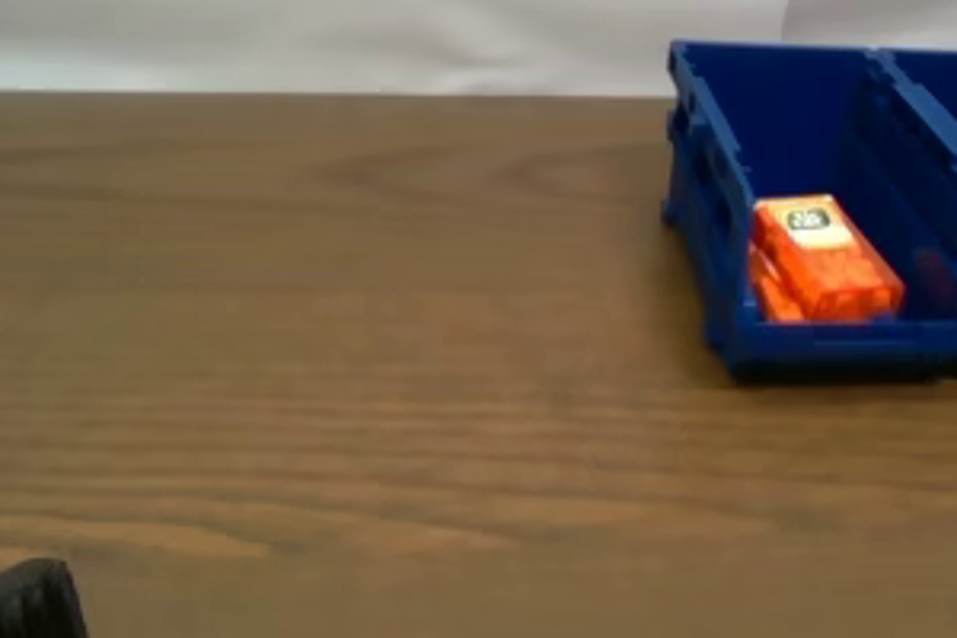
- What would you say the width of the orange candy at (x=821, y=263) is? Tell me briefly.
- Best guess: 5.1 centimetres.
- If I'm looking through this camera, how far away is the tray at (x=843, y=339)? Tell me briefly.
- It's 38.1 centimetres away.
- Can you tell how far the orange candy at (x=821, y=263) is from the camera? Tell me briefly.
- 39.2 centimetres from the camera.
